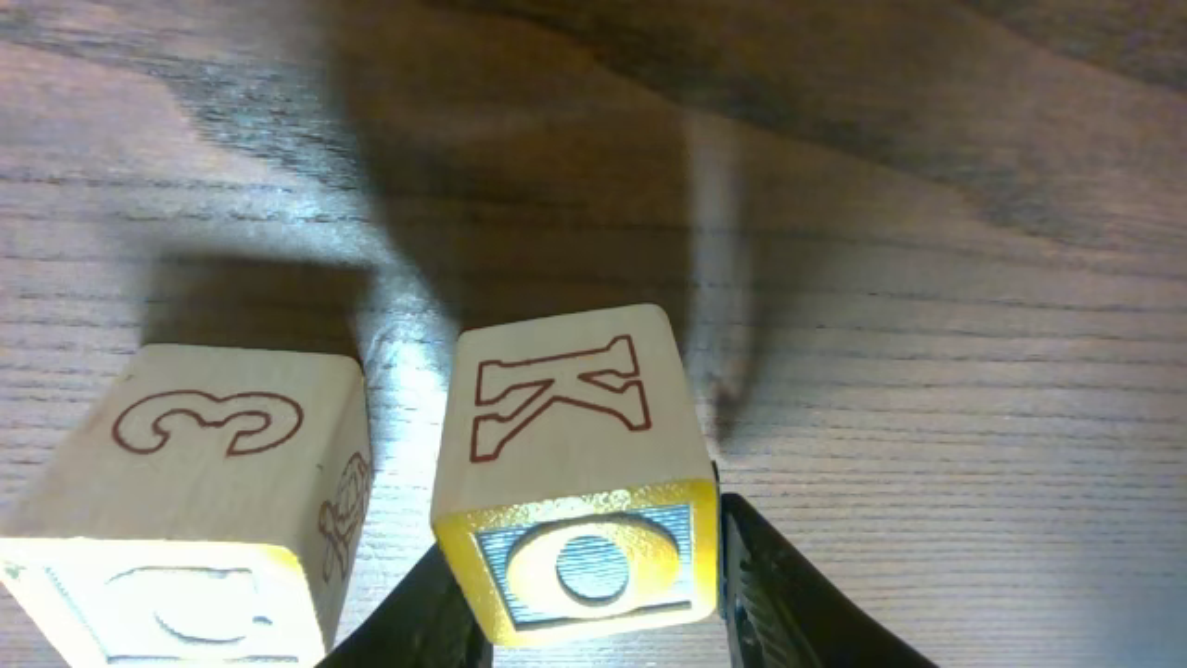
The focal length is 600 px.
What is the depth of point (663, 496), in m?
0.06
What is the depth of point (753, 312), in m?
0.09
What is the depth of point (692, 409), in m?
0.07
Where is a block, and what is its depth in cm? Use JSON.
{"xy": [575, 490], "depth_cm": 6.4}
